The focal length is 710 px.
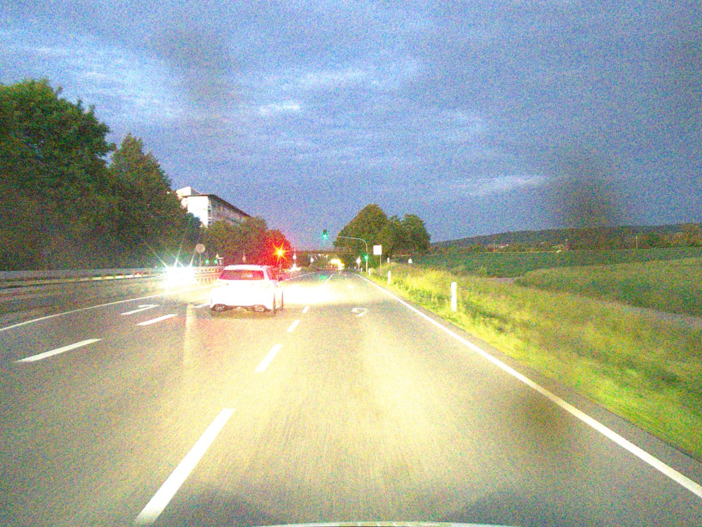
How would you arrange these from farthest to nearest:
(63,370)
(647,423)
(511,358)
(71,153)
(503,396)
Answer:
(71,153) → (511,358) → (63,370) → (503,396) → (647,423)

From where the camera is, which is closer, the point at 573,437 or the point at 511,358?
the point at 573,437

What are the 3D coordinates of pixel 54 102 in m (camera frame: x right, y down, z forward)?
(-20.83, -10.74, 49.97)

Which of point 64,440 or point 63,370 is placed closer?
point 64,440

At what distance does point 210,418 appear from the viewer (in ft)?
23.1

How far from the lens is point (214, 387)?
8.72 m

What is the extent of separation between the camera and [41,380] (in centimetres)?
915

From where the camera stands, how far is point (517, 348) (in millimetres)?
12773

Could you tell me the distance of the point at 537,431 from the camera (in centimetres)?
660

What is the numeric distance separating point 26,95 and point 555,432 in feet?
159

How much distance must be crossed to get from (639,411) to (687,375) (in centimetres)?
410

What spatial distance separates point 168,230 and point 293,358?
214ft

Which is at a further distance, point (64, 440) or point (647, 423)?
point (647, 423)

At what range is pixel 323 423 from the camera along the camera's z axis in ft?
22.3

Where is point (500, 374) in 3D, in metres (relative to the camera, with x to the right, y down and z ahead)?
(2.10, 1.48, 9.92)

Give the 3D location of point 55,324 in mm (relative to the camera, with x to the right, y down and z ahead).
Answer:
(-7165, 1415, 17239)

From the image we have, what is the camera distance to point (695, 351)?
14.1m

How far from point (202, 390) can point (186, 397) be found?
1.31ft

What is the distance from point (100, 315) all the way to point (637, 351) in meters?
14.2

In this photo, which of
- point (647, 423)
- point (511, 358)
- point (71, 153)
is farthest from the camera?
point (71, 153)

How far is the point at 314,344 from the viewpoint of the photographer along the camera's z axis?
13.5 meters

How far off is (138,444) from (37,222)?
43.5 metres

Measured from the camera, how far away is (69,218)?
49.5 metres
